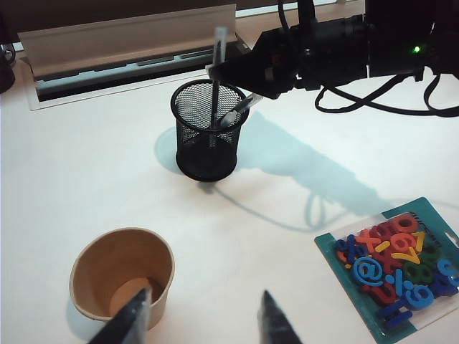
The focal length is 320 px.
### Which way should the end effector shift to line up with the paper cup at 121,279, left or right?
left

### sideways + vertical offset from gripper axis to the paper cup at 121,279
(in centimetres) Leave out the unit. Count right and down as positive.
(-10, 17)

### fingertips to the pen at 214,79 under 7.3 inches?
No

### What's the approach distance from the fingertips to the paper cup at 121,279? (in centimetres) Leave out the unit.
16

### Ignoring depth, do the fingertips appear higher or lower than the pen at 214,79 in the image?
Lower

